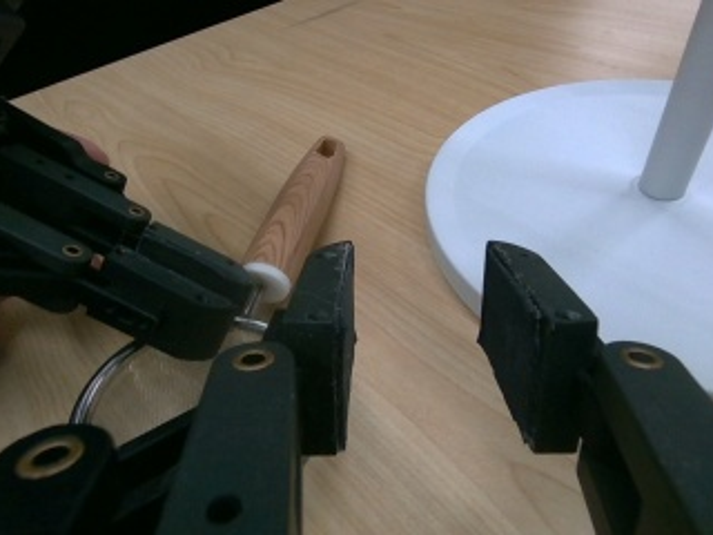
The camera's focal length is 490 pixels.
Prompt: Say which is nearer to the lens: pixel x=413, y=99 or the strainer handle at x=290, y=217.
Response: The strainer handle at x=290, y=217.

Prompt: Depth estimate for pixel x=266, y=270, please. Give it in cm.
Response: 18.3 cm.

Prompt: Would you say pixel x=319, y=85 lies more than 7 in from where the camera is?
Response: Yes.

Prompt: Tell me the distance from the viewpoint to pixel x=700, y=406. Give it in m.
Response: 0.058 m.

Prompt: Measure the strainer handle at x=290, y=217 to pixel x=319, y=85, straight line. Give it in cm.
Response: 17.3 cm.

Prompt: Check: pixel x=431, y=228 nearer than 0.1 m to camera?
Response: No.

